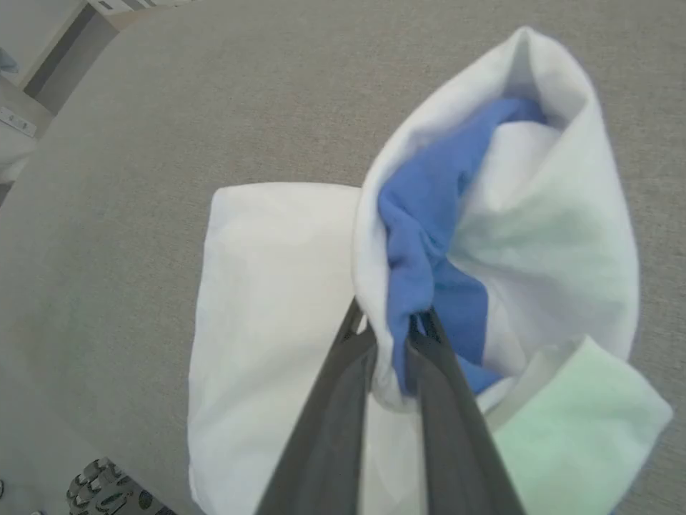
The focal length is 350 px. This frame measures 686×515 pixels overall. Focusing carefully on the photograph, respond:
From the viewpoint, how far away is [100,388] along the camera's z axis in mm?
263

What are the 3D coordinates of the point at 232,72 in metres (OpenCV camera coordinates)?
(-0.102, -0.172, 0.334)

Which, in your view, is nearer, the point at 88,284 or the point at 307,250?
the point at 307,250

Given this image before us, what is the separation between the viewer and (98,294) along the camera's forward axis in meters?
0.30

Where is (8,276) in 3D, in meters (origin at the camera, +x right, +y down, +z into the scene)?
(-0.337, 0.019, 0.373)

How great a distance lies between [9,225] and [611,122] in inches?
22.39

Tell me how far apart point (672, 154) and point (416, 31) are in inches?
7.55

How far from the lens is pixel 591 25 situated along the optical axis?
0.20 m

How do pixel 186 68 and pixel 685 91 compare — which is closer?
pixel 685 91

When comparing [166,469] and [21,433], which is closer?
[166,469]

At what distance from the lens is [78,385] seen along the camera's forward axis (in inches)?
10.80

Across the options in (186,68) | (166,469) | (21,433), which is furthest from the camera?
(21,433)

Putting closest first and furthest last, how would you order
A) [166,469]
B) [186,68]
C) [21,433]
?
[166,469] < [186,68] < [21,433]

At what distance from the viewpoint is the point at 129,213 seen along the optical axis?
318mm

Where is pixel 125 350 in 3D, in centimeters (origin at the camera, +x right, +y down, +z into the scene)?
(-15.5, 6.7, 26.4)

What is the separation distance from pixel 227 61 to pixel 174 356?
0.28 metres

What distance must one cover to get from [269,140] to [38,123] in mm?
1358

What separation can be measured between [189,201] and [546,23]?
0.29 metres

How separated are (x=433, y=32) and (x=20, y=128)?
1.41 m

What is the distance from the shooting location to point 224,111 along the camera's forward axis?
0.31 meters

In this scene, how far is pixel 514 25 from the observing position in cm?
22.6

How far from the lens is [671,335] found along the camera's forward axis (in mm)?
133

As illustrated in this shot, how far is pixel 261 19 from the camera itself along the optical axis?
0.36 metres
